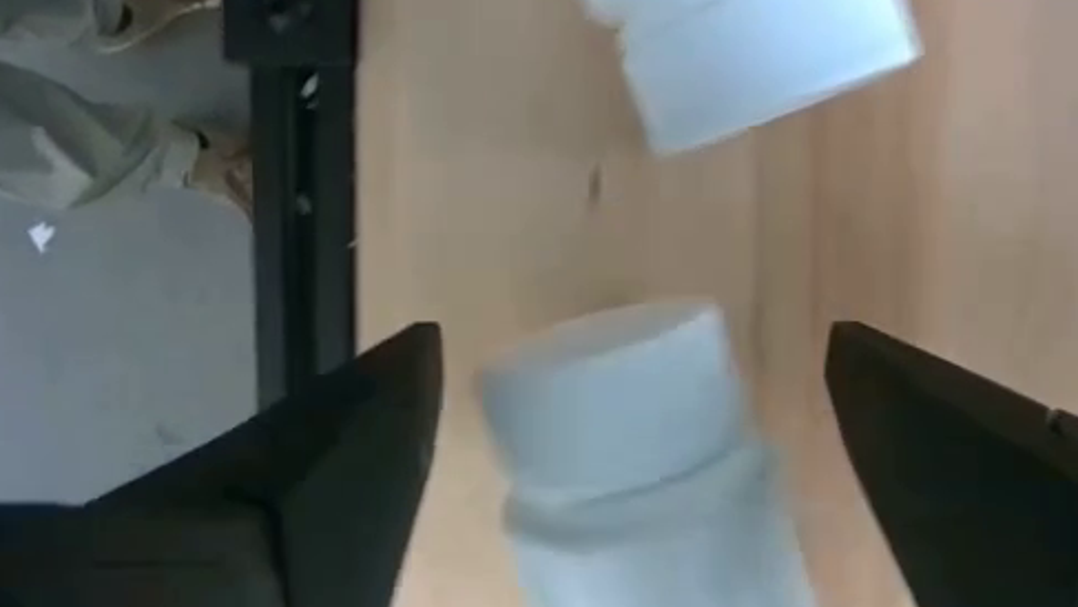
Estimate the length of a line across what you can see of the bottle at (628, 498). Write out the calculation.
True size: about 4.5 cm
Endpoints: (506, 532), (773, 458)
Apparent size = sqrt((773 - 506)^2 + (532 - 458)^2) = 277 px
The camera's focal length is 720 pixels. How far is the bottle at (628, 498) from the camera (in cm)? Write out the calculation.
Depth = focal length * true size / apparent size = 720 * 4.5 / 277 = 11.7 cm
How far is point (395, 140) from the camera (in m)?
0.126
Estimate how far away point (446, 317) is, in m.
0.128
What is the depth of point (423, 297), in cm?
12.8
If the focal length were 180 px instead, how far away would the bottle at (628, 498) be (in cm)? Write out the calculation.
Depth = focal length * true size / apparent size = 180 * 4.5 / 277 = 2.9 cm
